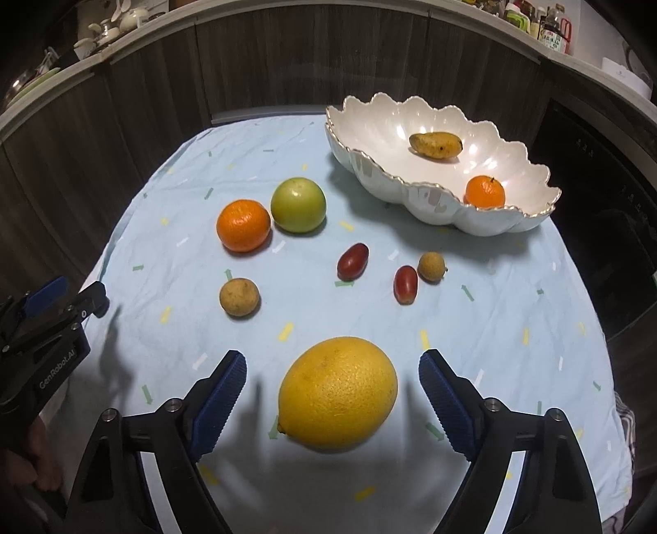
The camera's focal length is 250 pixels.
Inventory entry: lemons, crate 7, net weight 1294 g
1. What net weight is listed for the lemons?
The listed net weight is 1294 g.
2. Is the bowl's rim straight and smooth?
No, it's scalloped.
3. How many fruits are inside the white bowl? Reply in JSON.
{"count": 2}
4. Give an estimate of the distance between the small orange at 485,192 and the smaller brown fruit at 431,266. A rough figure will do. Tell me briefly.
~118mm
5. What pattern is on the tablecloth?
It has small scattered dashes in yellow, green and white on light blue.
